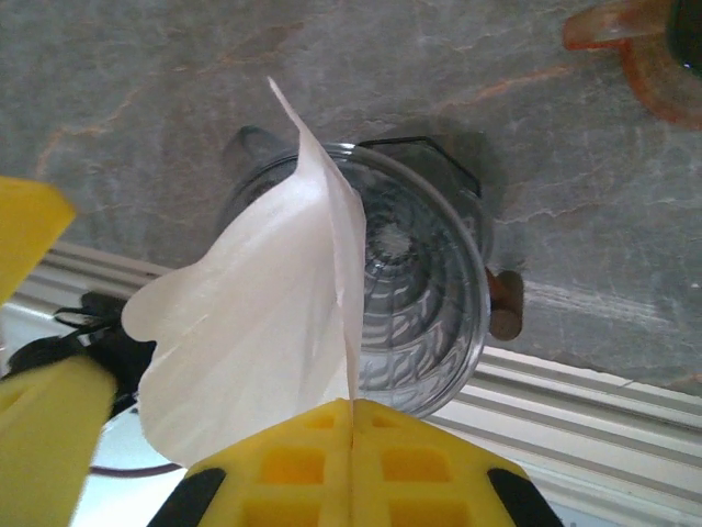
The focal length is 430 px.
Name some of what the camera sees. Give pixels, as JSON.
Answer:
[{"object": "dripper", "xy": [422, 286]}, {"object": "coffee filter", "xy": [263, 329]}]

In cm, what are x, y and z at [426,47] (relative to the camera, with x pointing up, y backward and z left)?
(13.4, -27.0, -4.5)

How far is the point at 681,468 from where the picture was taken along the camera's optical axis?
0.298 m

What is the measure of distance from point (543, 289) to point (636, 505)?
0.609ft

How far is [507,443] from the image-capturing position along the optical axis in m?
0.342

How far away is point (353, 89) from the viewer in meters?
0.294

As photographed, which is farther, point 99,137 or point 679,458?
point 99,137

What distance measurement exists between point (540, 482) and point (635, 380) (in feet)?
0.389

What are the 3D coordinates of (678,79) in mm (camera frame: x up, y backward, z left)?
(95, -224, -171)

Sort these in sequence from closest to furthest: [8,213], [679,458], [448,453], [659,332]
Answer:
[448,453], [8,213], [659,332], [679,458]

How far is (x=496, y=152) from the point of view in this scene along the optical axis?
0.903ft

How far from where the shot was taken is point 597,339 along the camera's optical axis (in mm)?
291

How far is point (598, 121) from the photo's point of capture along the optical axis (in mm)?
250

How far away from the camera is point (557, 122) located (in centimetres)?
25.7

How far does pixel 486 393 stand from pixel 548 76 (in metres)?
0.229

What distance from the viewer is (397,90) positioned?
0.284 metres

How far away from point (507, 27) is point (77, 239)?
445 millimetres

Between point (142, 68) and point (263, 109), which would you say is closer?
point (263, 109)
